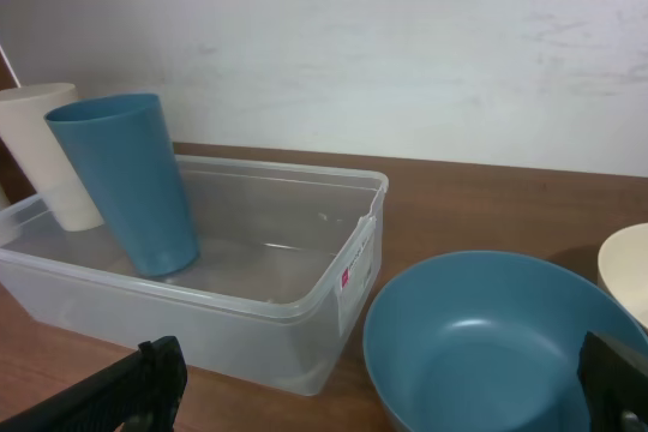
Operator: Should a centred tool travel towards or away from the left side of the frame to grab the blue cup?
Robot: towards
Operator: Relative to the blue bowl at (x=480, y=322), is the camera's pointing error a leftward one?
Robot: yes
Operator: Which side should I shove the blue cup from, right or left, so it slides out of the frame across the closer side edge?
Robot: right
